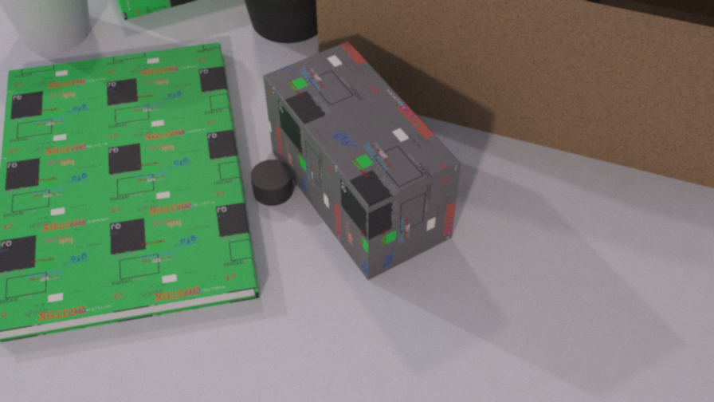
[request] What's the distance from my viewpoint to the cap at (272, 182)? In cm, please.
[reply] 58 centimeters
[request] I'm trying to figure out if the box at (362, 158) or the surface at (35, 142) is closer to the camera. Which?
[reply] the box at (362, 158)
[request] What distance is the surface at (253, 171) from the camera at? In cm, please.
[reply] 59 centimeters
